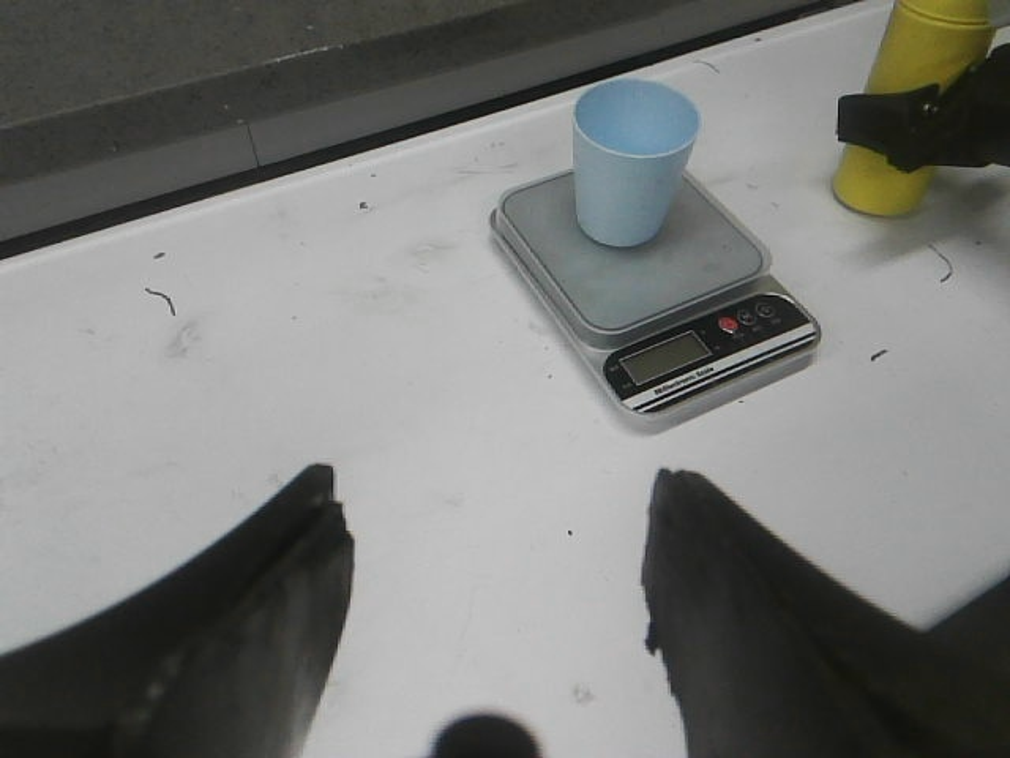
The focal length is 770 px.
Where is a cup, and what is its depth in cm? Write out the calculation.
Position in the image: (633, 125)
Edge pixels: (595, 239), (649, 81)
Size in the image = sqrt((649 - 595)^2 + (239 - 81)^2) = 167 px
Actual size: about 10.1 cm
Distance from the camera = focal length * actual size / size in the image = 770 * 10.1 / 167 = 46.6 cm
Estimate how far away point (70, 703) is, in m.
0.06
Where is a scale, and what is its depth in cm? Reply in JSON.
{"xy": [682, 322], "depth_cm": 48.1}
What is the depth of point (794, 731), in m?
0.08
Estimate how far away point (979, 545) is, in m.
0.41
